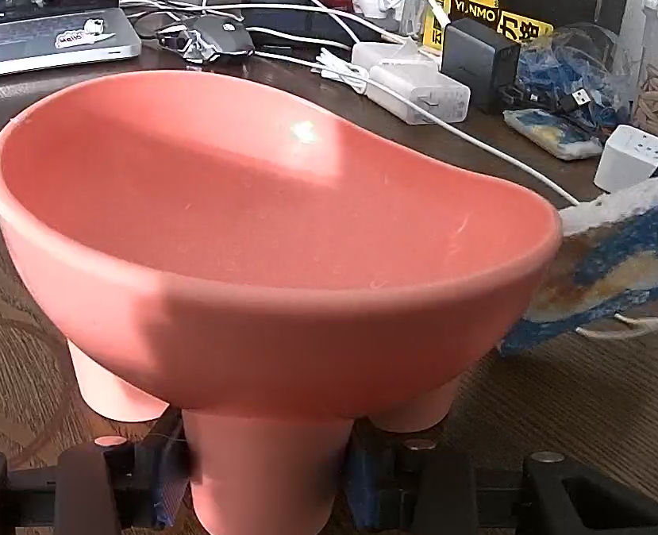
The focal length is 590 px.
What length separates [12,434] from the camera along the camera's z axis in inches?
6.06

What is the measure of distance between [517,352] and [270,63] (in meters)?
0.364

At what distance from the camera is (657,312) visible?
0.787ft

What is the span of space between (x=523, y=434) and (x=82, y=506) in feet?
0.475

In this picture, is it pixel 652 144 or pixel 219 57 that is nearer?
pixel 652 144

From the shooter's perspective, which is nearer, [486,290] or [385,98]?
[486,290]

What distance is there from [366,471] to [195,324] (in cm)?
4.6

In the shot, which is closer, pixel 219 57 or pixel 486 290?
pixel 486 290

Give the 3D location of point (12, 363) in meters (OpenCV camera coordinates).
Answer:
(-0.107, 0.033, 0.177)

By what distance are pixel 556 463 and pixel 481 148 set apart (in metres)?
0.307

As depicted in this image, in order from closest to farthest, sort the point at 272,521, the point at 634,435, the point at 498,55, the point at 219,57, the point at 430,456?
1. the point at 430,456
2. the point at 272,521
3. the point at 634,435
4. the point at 498,55
5. the point at 219,57

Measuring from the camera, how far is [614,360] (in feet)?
0.693

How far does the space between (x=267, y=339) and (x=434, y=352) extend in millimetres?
24

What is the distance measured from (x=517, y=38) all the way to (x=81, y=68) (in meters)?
0.394

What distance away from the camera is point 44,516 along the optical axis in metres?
0.082

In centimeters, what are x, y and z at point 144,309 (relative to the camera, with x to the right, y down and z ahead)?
(-2.2, 0.5, 6.9)

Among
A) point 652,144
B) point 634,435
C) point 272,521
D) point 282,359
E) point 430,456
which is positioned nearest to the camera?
point 282,359

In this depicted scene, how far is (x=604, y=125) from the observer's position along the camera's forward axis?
0.425m

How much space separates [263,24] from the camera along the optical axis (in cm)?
57.7

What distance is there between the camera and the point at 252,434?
0.100m

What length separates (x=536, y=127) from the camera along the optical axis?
1.282 feet

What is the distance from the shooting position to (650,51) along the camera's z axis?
0.394 metres

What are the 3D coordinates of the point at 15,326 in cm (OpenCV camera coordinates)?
(-11.3, 2.1, 19.2)
